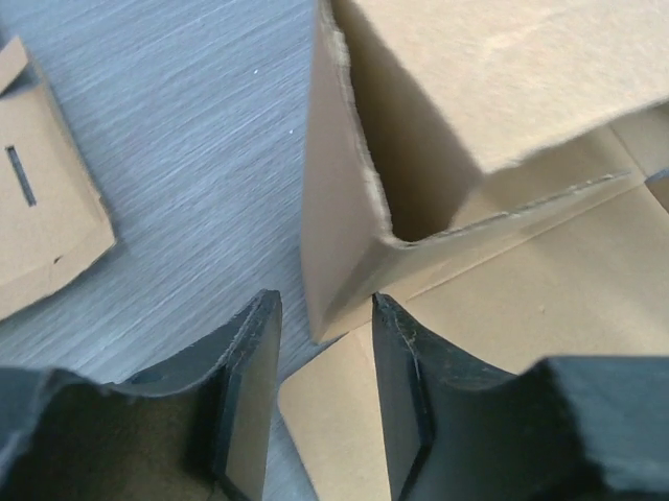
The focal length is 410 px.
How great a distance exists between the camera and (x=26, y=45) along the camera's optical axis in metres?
0.286

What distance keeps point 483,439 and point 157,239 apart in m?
0.237

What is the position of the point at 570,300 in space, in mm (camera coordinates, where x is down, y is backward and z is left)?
(31, -263, -151)

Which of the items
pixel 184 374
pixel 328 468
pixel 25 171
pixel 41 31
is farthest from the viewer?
pixel 41 31

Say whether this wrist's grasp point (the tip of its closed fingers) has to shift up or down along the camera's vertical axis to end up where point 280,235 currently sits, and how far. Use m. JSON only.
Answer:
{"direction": "up", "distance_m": 0.029}

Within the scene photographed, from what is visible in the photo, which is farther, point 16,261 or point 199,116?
point 199,116

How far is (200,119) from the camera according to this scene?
0.280 metres

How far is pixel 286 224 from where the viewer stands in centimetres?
26.1

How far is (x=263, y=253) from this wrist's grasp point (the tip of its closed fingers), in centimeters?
11.3

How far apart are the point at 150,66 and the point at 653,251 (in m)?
0.379

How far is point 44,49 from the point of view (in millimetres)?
286

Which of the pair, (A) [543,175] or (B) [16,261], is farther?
(A) [543,175]

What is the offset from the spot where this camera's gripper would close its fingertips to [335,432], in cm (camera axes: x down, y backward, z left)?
(8.0, -7.3, -0.3)

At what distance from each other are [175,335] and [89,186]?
105 millimetres

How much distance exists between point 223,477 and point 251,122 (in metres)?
0.251

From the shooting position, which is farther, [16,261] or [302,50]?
[302,50]

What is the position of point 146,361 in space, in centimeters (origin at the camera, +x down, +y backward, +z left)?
(6.0, -22.5, 10.4)

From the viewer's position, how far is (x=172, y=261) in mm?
246

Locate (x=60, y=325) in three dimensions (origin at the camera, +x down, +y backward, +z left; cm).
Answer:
(4.0, -22.7, 15.4)

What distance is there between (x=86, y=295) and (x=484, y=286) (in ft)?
0.785

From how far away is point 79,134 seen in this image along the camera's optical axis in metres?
0.267

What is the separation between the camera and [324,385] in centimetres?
23.0

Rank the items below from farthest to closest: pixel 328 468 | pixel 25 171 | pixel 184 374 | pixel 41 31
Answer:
pixel 41 31, pixel 25 171, pixel 328 468, pixel 184 374

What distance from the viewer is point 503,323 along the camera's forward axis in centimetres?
25.3

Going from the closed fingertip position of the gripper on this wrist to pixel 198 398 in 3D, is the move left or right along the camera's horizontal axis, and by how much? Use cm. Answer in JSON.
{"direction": "left", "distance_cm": 1.6}

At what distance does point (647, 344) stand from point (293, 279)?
0.746 feet

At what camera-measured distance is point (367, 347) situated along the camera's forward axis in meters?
0.240
